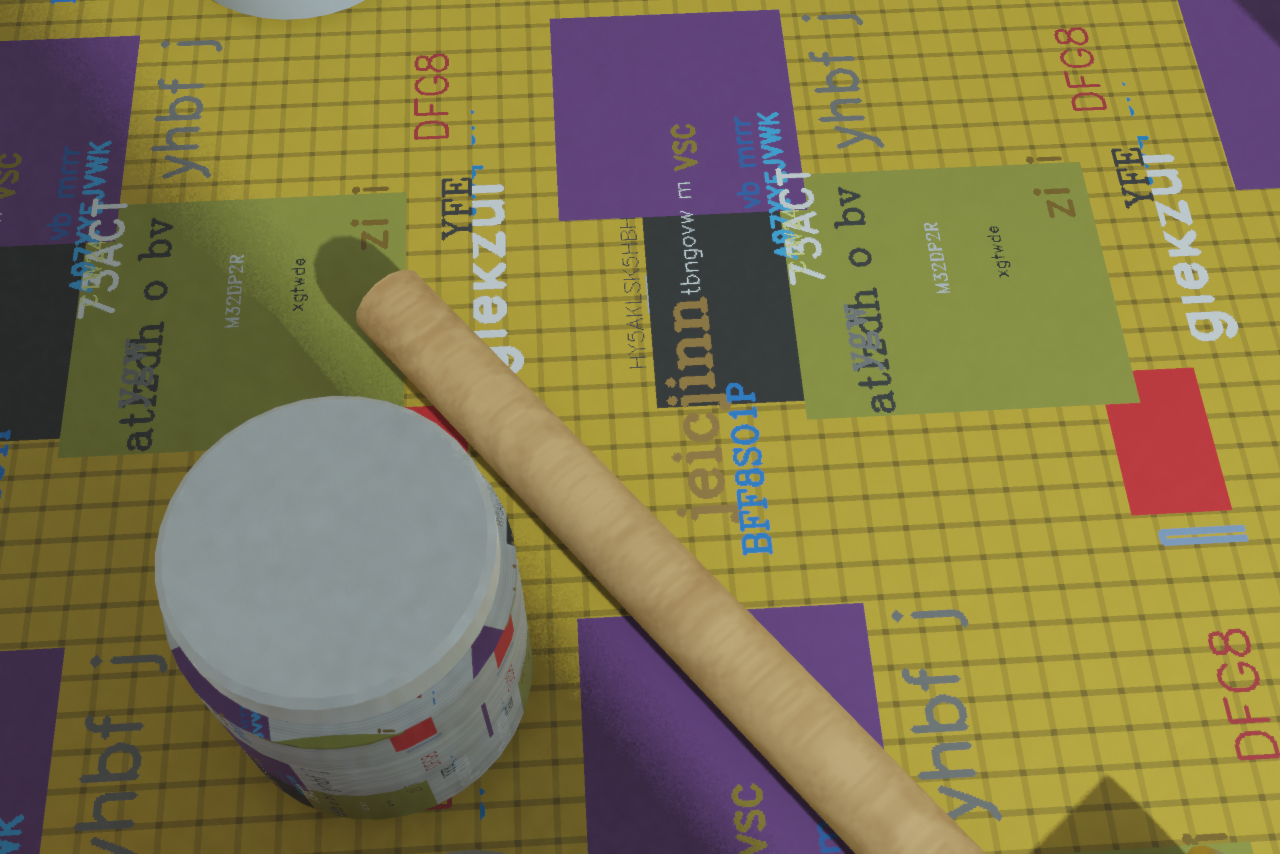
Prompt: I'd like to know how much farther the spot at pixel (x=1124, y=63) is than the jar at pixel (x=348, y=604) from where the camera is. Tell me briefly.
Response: By about 200 mm.

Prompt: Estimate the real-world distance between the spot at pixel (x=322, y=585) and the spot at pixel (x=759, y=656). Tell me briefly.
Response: Just about 126 mm.

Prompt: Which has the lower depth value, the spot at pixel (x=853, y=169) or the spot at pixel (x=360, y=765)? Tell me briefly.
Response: The spot at pixel (x=360, y=765) sits closer.

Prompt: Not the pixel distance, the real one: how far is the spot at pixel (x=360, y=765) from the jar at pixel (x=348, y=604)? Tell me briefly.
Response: ~45 mm

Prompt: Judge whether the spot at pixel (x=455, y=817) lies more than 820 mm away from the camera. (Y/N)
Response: N

